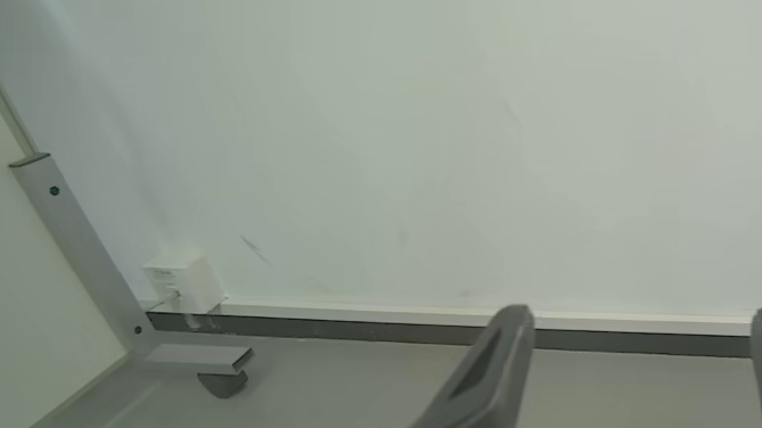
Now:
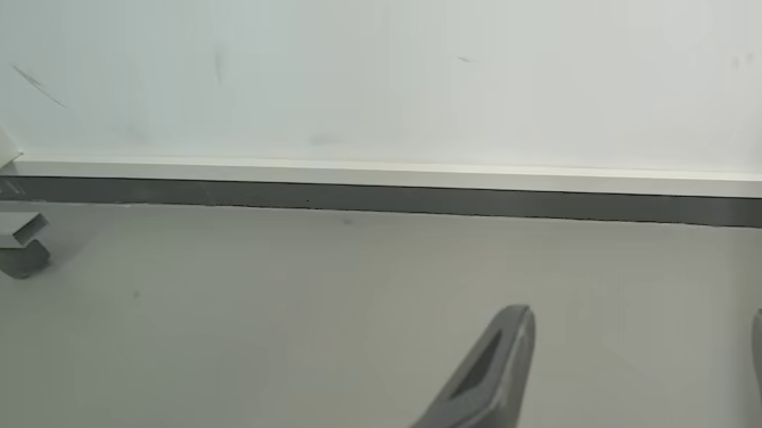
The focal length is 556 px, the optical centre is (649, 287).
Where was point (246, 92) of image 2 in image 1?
[416, 259]
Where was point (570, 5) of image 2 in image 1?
[666, 203]
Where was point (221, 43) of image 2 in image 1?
[405, 226]
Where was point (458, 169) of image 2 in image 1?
[571, 315]
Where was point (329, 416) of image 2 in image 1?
out of view
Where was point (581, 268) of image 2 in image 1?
[668, 395]
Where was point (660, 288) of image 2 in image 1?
[733, 412]
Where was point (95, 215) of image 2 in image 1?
[276, 347]
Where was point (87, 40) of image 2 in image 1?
[302, 220]
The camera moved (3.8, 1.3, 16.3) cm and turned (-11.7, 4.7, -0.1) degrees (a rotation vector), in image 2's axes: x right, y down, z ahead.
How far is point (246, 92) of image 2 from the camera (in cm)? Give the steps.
Same point in image 1: (416, 259)
Lens distortion: too large to triangulate
Depth ~ 61.1 cm
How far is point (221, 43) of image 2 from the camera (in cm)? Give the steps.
Same point in image 1: (405, 226)
Lens distortion: too large to triangulate
Depth ~ 57.2 cm
